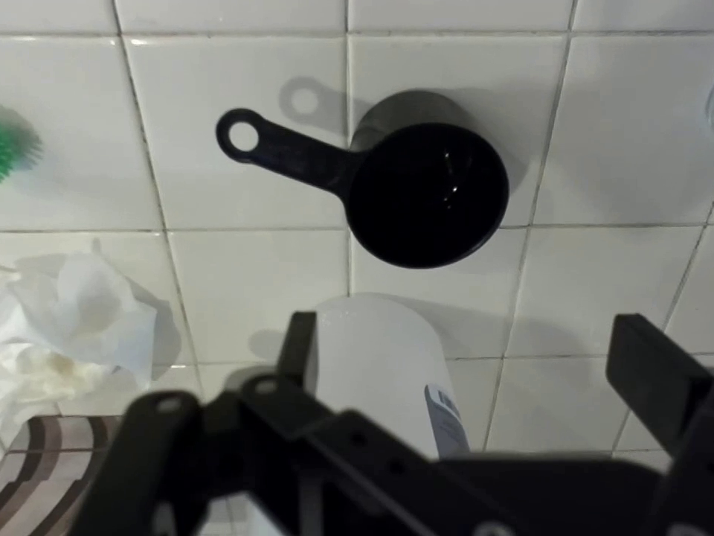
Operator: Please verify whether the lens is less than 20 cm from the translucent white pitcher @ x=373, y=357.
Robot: no
